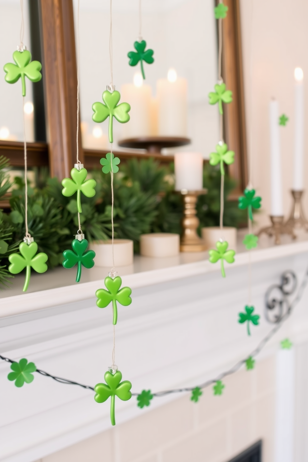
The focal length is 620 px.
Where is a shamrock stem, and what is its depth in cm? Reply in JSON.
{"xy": [112, 410], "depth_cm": 81.5}
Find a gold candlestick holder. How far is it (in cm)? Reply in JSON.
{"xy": [190, 222], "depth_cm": 116.9}
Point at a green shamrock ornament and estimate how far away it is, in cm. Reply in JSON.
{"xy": [112, 391], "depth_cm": 81.7}
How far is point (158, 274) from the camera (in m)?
0.96
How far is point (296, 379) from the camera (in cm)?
147.2
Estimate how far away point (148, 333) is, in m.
1.12
